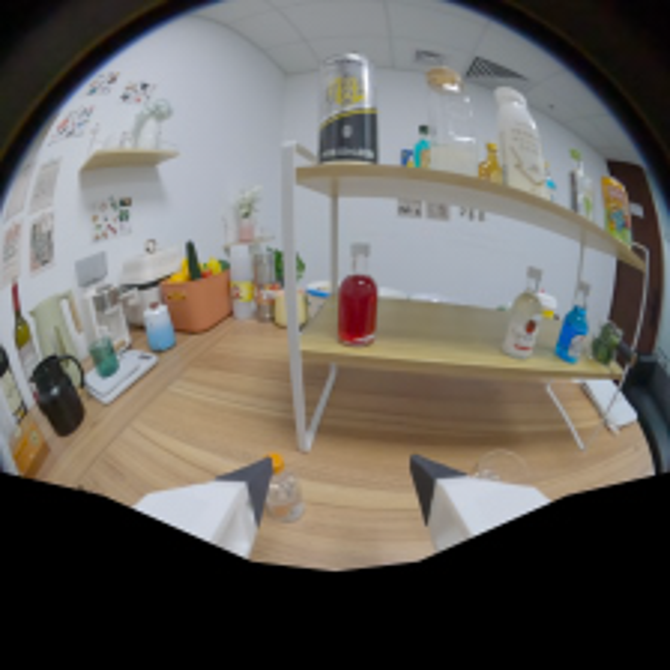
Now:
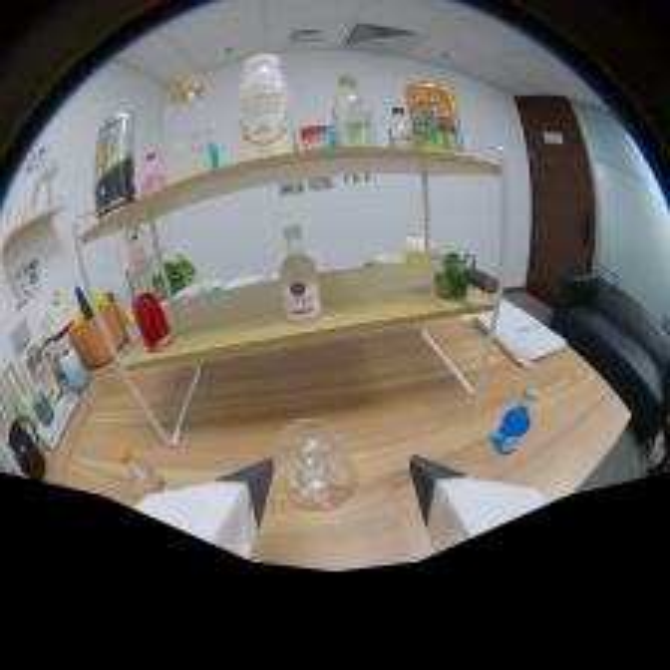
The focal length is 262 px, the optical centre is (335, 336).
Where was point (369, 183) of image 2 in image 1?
[483, 224]
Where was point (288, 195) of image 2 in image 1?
[405, 216]
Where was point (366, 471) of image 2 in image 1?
hidden
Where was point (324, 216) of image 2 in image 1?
[436, 246]
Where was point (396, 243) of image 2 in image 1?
[497, 289]
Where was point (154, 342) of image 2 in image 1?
[353, 334]
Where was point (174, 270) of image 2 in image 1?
[284, 260]
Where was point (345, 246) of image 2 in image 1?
[449, 280]
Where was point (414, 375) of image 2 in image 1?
[544, 424]
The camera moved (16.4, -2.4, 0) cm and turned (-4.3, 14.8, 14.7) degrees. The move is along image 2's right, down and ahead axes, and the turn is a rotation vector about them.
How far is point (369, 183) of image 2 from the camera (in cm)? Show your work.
Same point in image 1: (483, 224)
Lens distortion: too large to triangulate
Depth by eye ≈ 179.4 cm
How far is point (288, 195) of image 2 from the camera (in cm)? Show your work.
Same point in image 1: (405, 216)
Lens distortion: too large to triangulate
Depth by eye ≈ 175.5 cm
